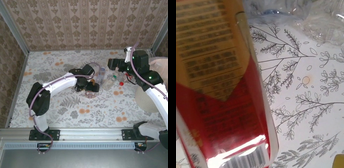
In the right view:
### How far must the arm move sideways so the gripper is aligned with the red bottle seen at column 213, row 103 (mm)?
18 mm to the left to line up with the red bottle seen at column 213, row 103.

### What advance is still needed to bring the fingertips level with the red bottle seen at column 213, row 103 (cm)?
That'd be 1.7 cm.

